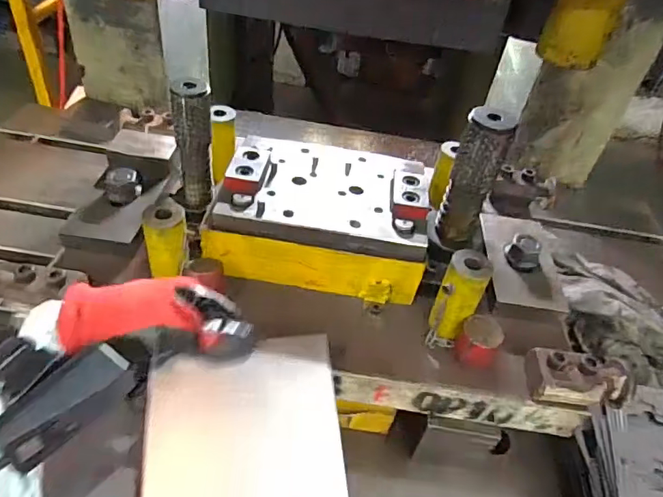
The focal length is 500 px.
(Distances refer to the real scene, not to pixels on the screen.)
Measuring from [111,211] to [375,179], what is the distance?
1.021 ft

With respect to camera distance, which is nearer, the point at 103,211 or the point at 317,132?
the point at 103,211

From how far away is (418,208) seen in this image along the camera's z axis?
1.779ft

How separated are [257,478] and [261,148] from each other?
0.38 meters

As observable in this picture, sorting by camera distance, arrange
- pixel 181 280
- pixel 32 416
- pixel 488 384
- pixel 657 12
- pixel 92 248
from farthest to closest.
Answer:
pixel 657 12, pixel 92 248, pixel 488 384, pixel 181 280, pixel 32 416

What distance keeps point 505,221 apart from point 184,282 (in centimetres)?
44.0

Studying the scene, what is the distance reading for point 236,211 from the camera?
1.685ft

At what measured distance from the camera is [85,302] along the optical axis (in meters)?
0.32

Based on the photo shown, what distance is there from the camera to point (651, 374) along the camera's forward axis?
668 millimetres

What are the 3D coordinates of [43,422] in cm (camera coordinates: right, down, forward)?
(-14.9, 8.9, 25.9)

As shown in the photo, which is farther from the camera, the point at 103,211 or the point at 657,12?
the point at 657,12

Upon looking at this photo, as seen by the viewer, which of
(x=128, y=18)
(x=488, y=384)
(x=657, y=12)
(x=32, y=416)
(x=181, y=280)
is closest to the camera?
(x=32, y=416)

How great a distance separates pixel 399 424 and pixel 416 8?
0.44 m

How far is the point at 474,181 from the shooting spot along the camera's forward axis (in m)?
0.51

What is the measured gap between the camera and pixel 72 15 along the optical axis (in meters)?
0.88

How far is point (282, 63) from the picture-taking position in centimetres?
229.2

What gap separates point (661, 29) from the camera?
772mm

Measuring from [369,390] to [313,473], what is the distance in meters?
0.19

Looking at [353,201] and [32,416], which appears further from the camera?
[353,201]

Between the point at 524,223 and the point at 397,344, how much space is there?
0.825 feet

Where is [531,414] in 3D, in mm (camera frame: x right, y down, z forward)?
(198, 165, 507)

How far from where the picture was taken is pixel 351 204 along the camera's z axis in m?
0.54

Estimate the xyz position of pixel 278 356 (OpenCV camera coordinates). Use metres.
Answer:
(-0.037, 0.074, 0.347)
